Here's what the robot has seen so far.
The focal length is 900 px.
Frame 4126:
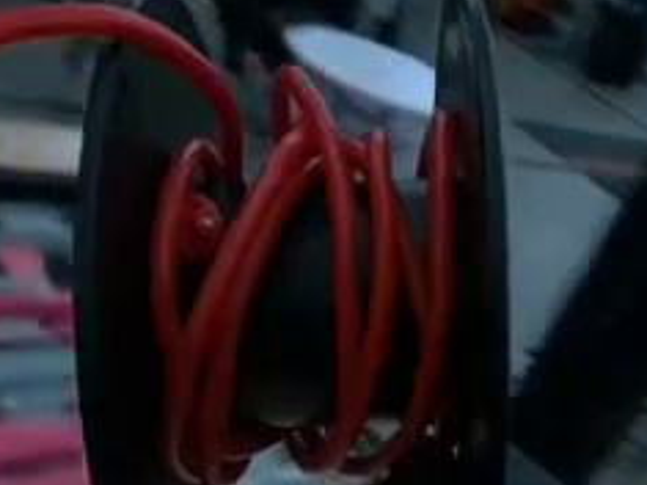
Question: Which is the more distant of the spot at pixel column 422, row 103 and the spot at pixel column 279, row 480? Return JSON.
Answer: {"answer": "spot at pixel column 422, row 103"}

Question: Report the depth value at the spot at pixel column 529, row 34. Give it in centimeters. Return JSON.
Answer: {"answer_cm": 549.2}

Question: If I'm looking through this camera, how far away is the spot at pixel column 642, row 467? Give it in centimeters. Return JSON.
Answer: {"answer_cm": 206.1}

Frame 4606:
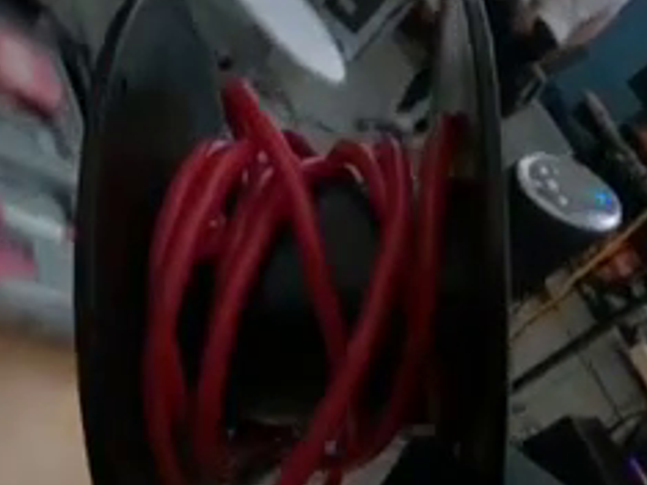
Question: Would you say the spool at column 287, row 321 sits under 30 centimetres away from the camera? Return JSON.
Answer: {"answer": true}

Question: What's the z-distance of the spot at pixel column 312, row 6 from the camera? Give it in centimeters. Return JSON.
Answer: {"answer_cm": 206.1}

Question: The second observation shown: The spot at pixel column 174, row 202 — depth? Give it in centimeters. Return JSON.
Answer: {"answer_cm": 11.3}

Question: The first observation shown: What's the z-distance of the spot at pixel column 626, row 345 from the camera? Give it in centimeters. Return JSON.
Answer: {"answer_cm": 91.3}

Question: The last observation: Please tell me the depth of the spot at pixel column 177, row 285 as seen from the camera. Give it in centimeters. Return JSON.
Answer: {"answer_cm": 10.8}

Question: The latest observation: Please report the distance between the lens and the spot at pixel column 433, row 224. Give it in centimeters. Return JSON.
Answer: {"answer_cm": 10.2}

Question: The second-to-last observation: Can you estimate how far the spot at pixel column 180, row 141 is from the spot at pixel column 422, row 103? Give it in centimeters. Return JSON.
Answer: {"answer_cm": 168.1}

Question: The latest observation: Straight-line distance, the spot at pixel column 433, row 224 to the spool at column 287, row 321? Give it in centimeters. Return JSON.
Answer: {"answer_cm": 2.2}

